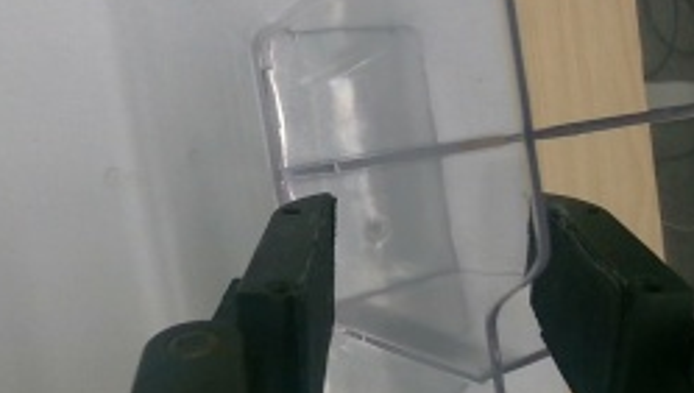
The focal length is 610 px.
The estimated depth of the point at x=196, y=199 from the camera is 164 mm.
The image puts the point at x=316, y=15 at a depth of 180 mm.
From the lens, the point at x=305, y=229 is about 93 mm away.
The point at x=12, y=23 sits 146 mm from the camera.
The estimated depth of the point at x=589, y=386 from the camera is 81 mm.
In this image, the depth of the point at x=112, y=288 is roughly 155 mm.
